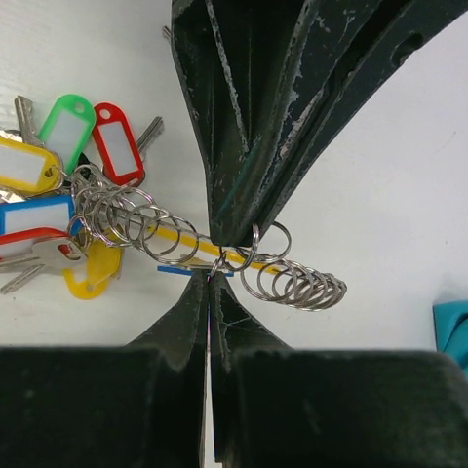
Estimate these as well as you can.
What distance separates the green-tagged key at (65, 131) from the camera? 19.9 cm
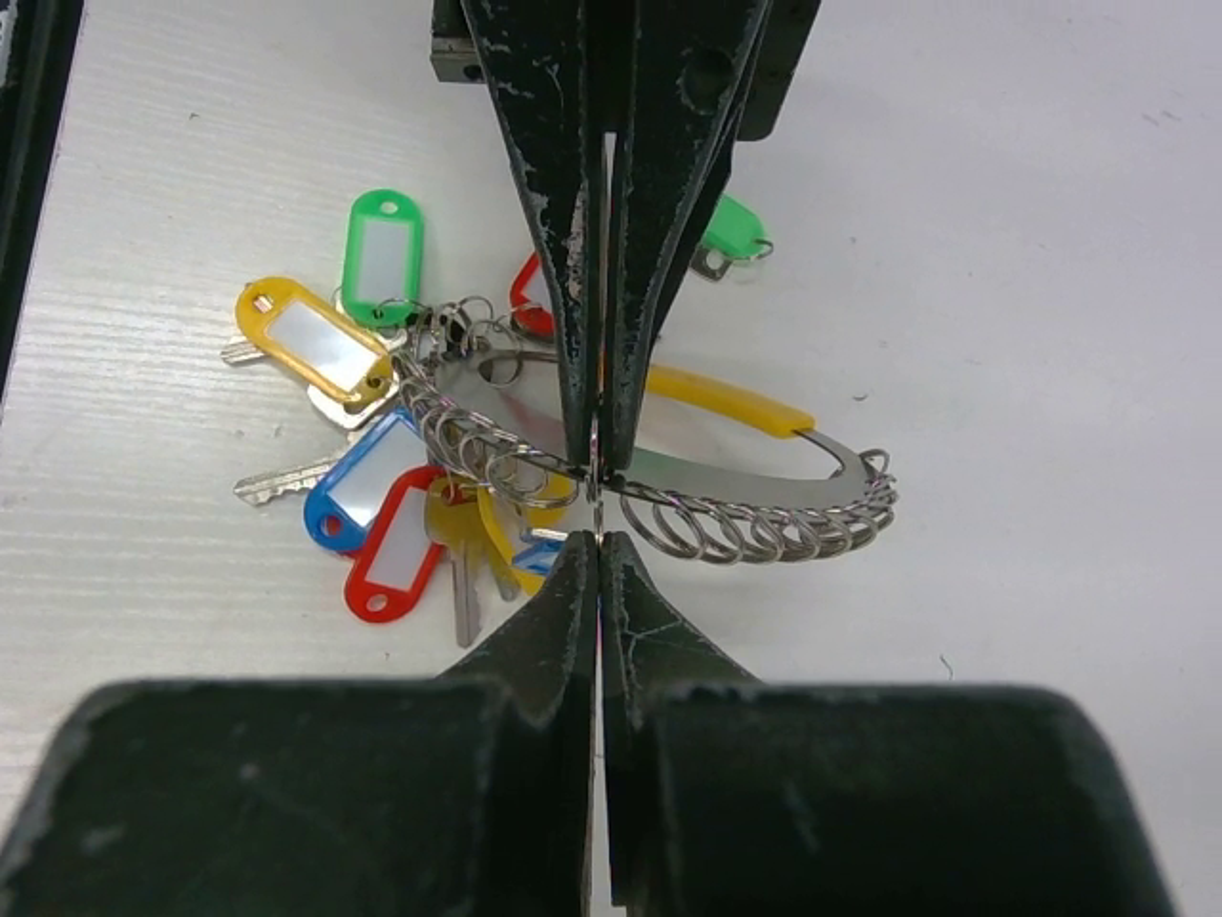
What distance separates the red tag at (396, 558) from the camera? 21.4 cm
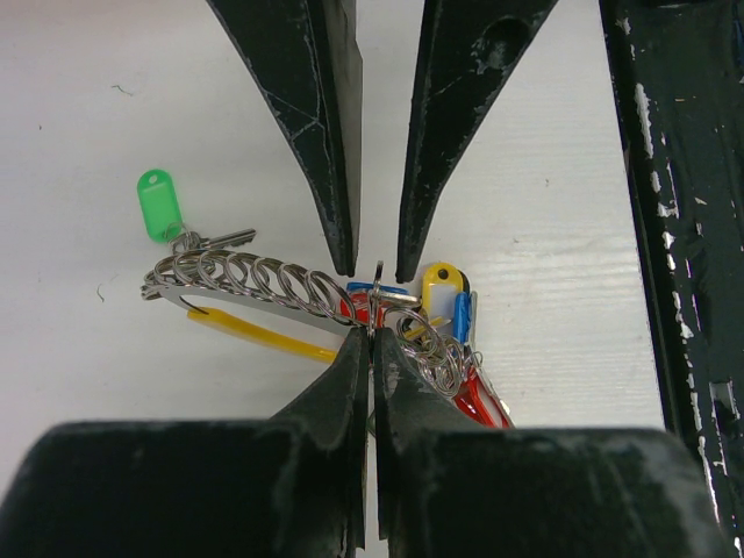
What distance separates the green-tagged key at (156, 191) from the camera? 27.1 cm
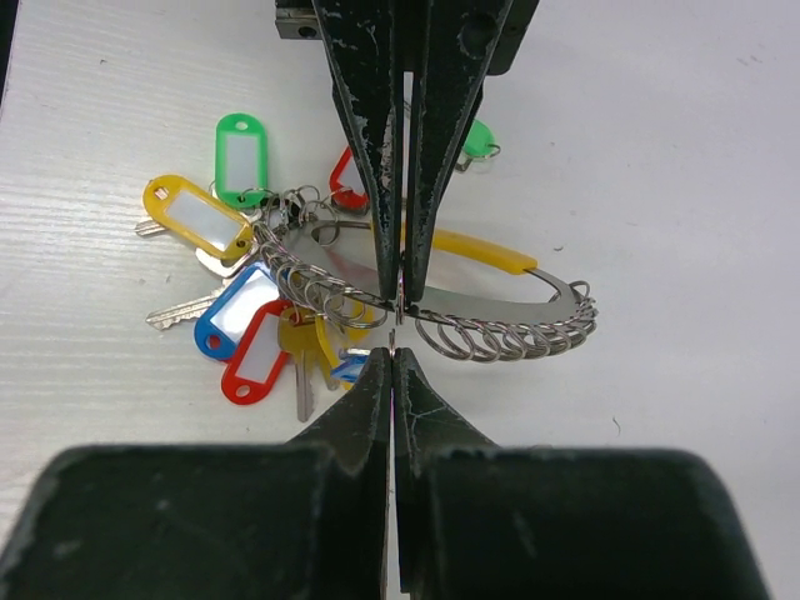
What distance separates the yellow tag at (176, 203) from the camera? 21.0 cm
